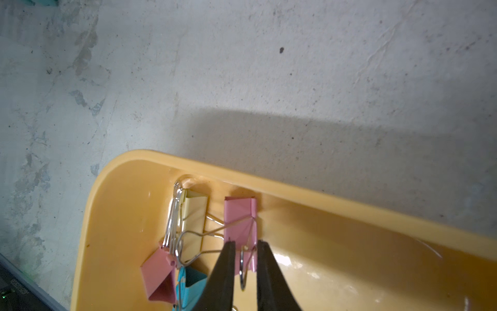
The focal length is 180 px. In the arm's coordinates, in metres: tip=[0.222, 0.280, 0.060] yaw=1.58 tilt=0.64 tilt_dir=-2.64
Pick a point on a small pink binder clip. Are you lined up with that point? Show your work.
Small pink binder clip: at (239, 212)
Where the gripper would land if it went straight down: (246, 253)
Error right in the picture: about -0.017 m
Error up in the picture: about 0.013 m
Picture right, in the arm's axes = (cos(yaw), sin(yaw)) = (cos(1.58), sin(1.58)) = (-0.009, 1.000)
Picture up, in the arm's axes = (-sin(yaw), cos(yaw)) = (-1.000, -0.009)
Move = error right * picture right + error up * picture up = -0.017 * (-0.009, 1.000) + 0.013 * (-1.000, -0.009) = (-0.013, -0.017) m
New position = tip + move = (0.222, 0.280) + (-0.013, -0.017) = (0.209, 0.263) m
Length of the move = sqrt((-0.013)^2 + (-0.017)^2) = 0.021 m
Lined up (within 0.02 m)? 0.021 >= 0.02, so no
